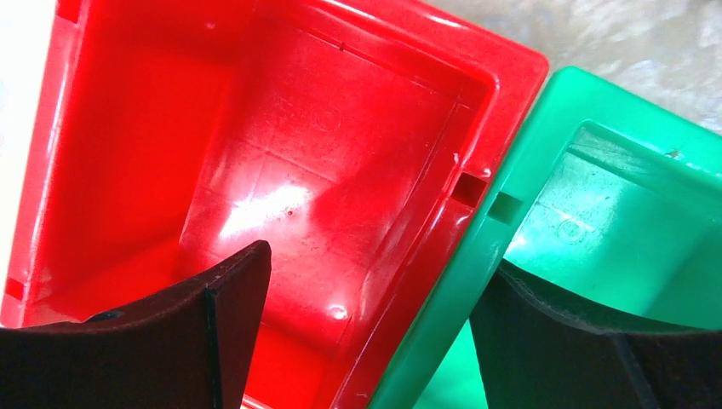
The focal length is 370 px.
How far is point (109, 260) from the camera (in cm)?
15.8
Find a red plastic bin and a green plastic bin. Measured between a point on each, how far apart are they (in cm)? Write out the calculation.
Red plastic bin: at (299, 123), depth ≈ 17.1 cm
Green plastic bin: at (608, 187), depth ≈ 15.7 cm
Offset in the image plane ≈ 13.8 cm
Depth offset = 17.1 - 15.7 = 1.4 cm
Distance = √(offset in the image plane² + depth offset²) = √(13.8² + 1.4²) = 13.9 cm
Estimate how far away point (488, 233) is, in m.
0.100
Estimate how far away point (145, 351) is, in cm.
6.6
